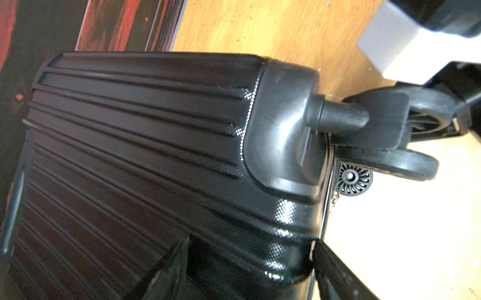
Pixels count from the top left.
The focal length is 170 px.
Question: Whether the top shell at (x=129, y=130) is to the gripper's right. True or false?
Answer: False.

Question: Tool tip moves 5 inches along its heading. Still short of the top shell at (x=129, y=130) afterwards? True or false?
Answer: False.

